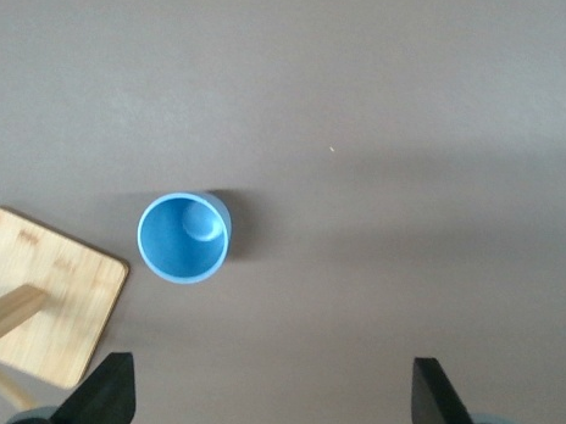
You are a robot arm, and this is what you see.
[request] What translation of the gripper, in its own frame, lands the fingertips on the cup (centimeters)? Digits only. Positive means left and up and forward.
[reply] [+11.8, +0.8, +34.6]
